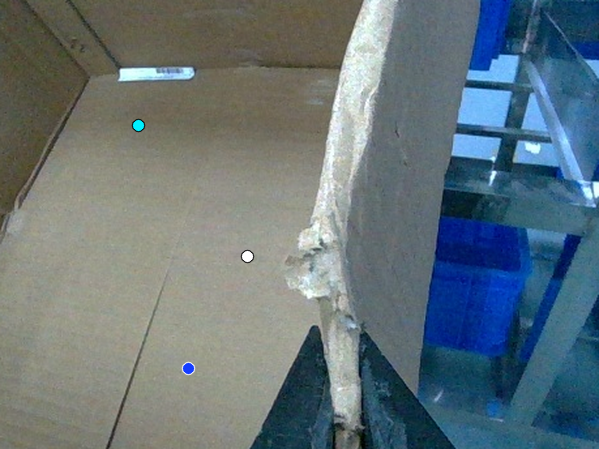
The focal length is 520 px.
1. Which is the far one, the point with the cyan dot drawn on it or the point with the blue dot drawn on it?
point with the cyan dot drawn on it
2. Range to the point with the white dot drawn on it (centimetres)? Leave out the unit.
31.7
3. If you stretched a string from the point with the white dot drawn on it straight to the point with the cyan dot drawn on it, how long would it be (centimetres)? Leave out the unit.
15.0
